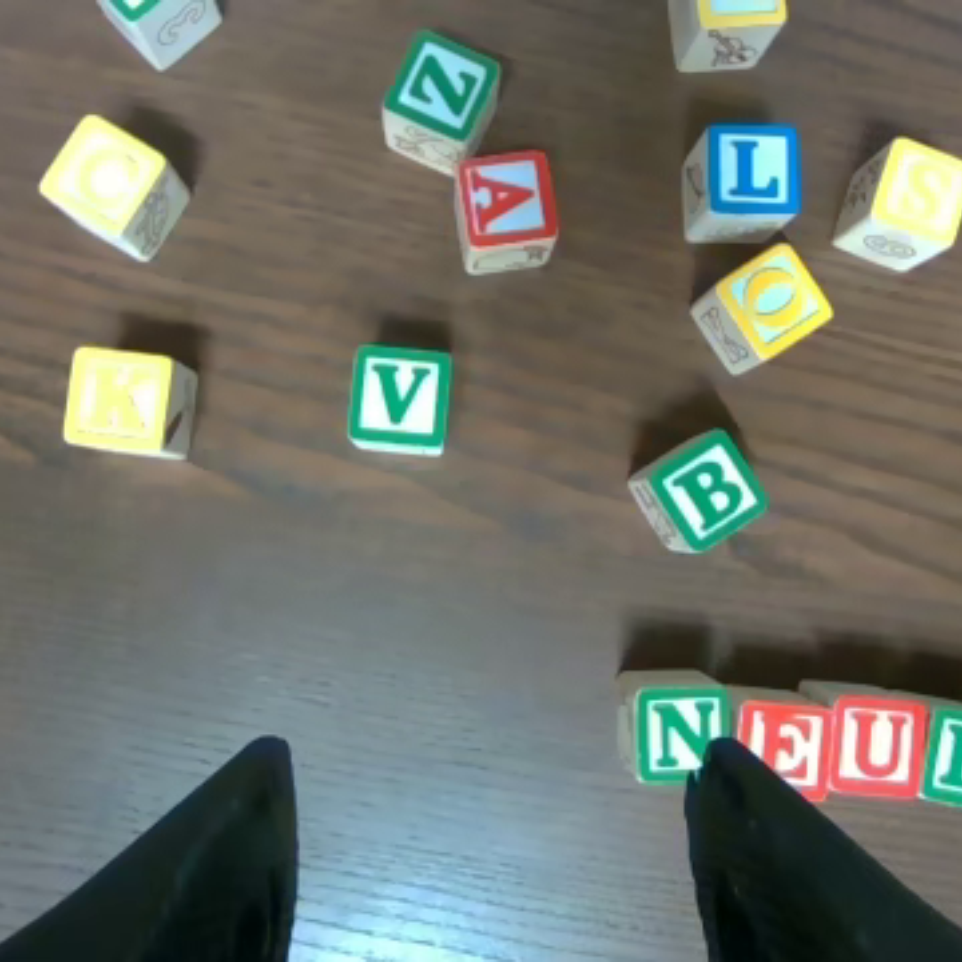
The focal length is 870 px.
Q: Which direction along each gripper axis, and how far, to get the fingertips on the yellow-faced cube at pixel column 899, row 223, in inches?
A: 5.3 inches to the right, 0.9 inches up and 8.7 inches forward.
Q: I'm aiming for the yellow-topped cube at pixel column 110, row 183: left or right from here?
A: Left.
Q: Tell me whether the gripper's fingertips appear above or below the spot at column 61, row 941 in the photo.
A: Above.
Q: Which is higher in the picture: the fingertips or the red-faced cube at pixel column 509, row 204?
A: The red-faced cube at pixel column 509, row 204.
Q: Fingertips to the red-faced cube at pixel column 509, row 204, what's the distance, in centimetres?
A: 21.8 centimetres.
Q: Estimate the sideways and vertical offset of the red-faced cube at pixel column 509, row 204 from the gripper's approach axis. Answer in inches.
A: 0.3 inches to the right and 1.2 inches up.
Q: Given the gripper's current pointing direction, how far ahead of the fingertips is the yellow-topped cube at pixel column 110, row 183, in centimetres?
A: 21.0 centimetres.
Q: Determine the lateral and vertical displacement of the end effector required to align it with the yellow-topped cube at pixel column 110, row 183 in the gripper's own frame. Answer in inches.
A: 4.6 inches to the left and 1.5 inches up.
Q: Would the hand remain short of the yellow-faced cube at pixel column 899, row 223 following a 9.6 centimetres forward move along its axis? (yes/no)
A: Yes.
